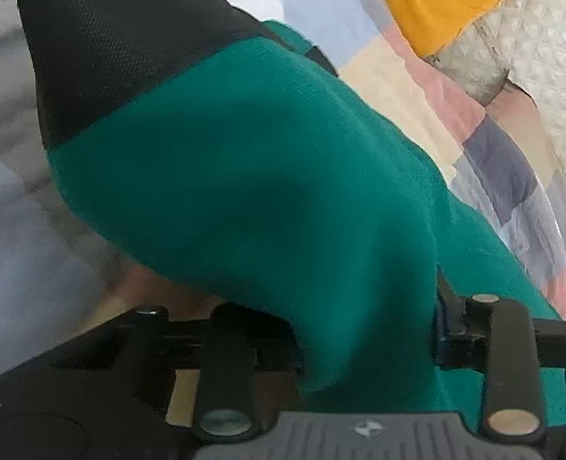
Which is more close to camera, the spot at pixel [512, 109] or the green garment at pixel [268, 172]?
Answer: the green garment at pixel [268, 172]
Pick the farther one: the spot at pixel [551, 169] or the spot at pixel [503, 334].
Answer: the spot at pixel [551, 169]
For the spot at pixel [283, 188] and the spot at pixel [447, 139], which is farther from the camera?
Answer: the spot at pixel [447, 139]
